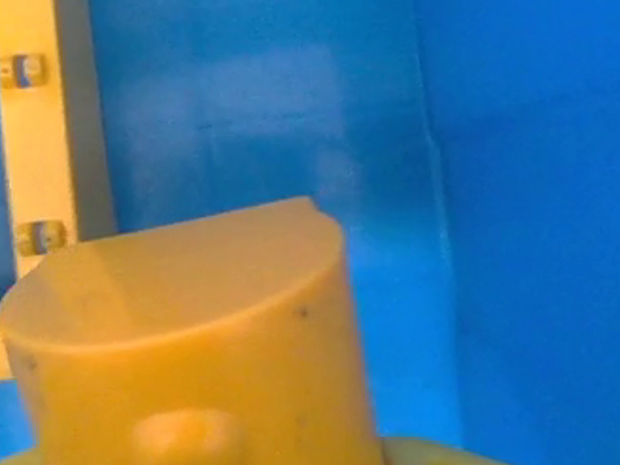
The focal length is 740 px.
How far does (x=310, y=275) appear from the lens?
0.065 metres

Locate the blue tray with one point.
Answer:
(607, 120)

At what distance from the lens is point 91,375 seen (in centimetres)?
6.0

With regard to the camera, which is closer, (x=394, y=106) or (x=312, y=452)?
(x=312, y=452)

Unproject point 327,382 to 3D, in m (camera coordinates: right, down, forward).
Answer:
(0.001, 0.013, 0.067)

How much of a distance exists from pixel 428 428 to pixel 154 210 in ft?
0.219

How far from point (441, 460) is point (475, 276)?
5.1 centimetres

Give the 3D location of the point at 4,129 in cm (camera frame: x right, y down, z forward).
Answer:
(-4.6, -1.5, 10.6)

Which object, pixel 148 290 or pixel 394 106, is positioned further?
pixel 394 106

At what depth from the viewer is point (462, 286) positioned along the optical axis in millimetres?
138

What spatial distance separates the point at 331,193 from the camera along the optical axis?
5.57 inches

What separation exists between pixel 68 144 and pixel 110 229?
0.085ft

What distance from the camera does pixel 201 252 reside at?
7.7cm

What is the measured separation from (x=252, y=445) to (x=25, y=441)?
0.094 m

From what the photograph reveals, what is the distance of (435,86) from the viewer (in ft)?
0.445

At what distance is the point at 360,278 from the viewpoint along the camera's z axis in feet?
0.469

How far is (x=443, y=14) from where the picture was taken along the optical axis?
0.421 feet
